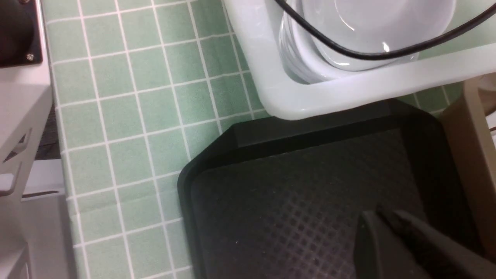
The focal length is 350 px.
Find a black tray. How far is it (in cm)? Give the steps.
Pixel: (278, 187)
Edge pixels: (183, 217), (457, 175)
Apparent size = sqrt((457 - 183)^2 + (217 - 175)^2) = 277 px
Physical size: about 30.1 cm
Distance from the camera = focal length * physical size / apparent size = 350 * 30.1 / 277 = 38.0 cm
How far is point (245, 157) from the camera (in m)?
0.367
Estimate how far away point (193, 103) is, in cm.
38.2
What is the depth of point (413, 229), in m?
0.093
